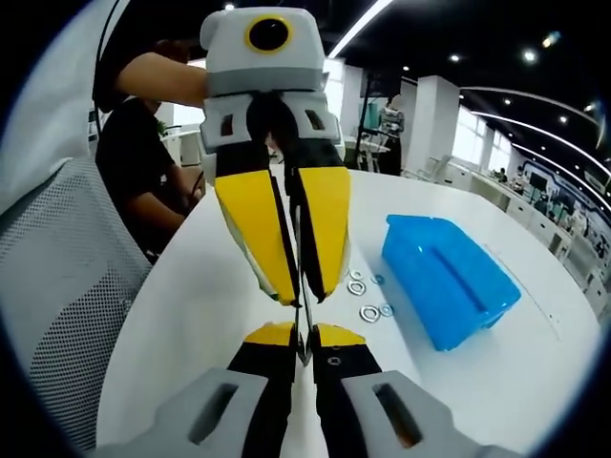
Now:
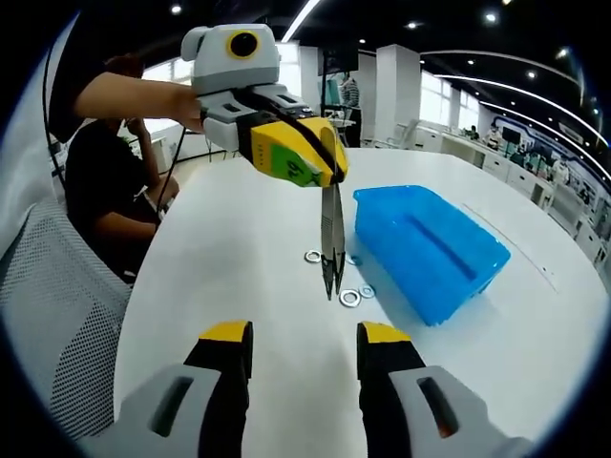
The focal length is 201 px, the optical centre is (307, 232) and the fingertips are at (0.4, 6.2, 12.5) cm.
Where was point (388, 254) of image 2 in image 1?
[410, 278]
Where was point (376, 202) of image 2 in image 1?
[406, 229]
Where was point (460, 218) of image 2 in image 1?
[480, 256]
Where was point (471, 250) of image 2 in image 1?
[485, 287]
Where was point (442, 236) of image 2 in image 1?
[461, 270]
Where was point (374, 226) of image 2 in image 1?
[401, 251]
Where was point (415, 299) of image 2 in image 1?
[429, 323]
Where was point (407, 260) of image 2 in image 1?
[428, 286]
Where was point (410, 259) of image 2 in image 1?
[431, 284]
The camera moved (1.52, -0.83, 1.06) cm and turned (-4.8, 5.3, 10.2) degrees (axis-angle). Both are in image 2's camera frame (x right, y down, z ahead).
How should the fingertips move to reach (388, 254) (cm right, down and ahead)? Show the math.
In image 1: (410, 278)
Lens distortion: too large to triangulate
Depth: about 18.8 cm
Right of the camera: about 8.1 cm
Down from the camera: about 2.1 cm
Offset = (right, down, depth) - fingertips = (8.1, 2.1, 18.8) - (0.4, 6.2, 12.5) = (7.7, -4.1, 6.3) cm
If I closed now, would that point be between the fingertips? no
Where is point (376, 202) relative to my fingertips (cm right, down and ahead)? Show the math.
In image 1: (406, 229)
Lens distortion: small
Corrected for the turn = (406, 229) rotated by (4.8, -5.3, -10.2) degrees = (381, 197)
Parallax in x = 381 - 376 = 5 px, too small to triangulate
Depth: about 24.1 cm
Right of the camera: about 8.8 cm
Down from the camera: about -3.8 cm
Offset = (right, down, depth) - fingertips = (8.8, -3.8, 24.1) - (0.4, 6.2, 12.5) = (8.4, -10.0, 11.6) cm
If I closed now, would that point be between the fingertips? no
